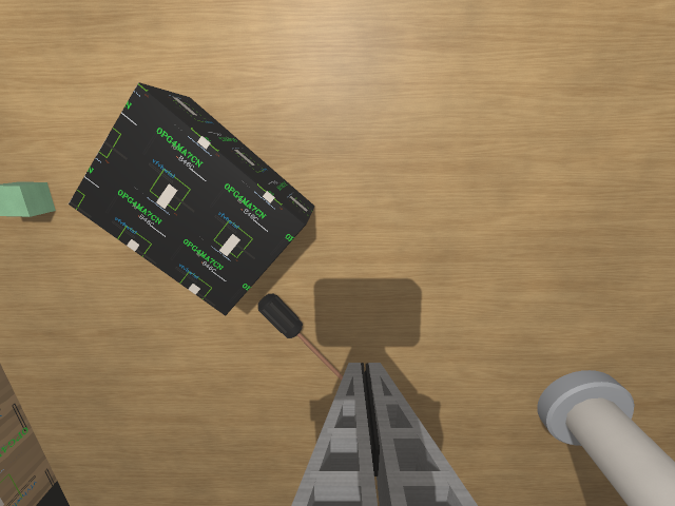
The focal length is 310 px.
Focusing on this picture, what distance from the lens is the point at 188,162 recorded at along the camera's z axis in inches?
7.89

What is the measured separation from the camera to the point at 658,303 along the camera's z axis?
0.301 meters

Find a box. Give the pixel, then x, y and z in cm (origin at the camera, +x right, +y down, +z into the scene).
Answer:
(190, 197), at (-10.0, -3.8, 20.8)

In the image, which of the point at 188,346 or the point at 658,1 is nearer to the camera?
the point at 658,1

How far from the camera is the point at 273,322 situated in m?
0.292

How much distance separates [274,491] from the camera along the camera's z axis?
16.10 inches

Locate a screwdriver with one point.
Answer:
(288, 324)

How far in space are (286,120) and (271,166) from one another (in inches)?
1.54

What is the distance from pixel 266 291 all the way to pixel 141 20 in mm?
240

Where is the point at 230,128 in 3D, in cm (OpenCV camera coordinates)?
(-8.9, -10.4, 25.5)

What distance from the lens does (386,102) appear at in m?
0.246

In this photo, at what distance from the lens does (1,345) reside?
0.337 meters

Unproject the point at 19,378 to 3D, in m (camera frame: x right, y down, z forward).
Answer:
(-0.367, 0.145, 0.352)

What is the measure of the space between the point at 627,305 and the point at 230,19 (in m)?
0.438

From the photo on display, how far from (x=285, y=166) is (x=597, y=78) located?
0.256 m

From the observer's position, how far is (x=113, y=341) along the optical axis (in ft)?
1.087

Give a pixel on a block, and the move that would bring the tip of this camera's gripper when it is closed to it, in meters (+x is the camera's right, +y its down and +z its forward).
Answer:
(25, 199), offset (-0.271, -0.092, 0.136)

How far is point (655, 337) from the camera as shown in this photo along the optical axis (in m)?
0.315

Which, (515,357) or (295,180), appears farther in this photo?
(515,357)
